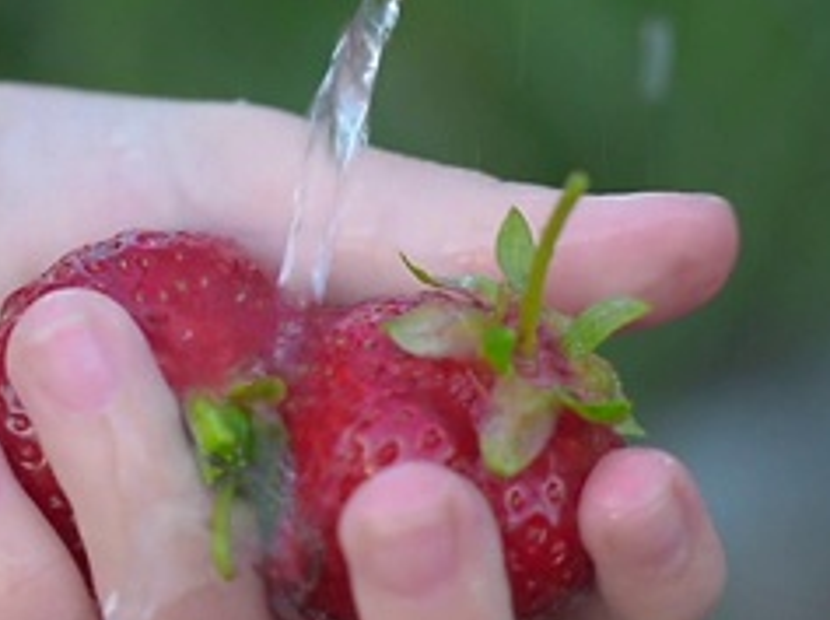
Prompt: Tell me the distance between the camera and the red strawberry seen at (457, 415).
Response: 407 mm or so.

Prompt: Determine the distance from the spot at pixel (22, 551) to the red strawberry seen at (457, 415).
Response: Estimated: 39 mm.

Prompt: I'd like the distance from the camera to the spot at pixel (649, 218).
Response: Roughly 427 mm from the viewpoint.

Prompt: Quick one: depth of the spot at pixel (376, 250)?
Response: It's about 438 mm away.

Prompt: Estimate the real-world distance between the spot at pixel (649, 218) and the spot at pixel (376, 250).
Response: Around 26 mm, point to point.

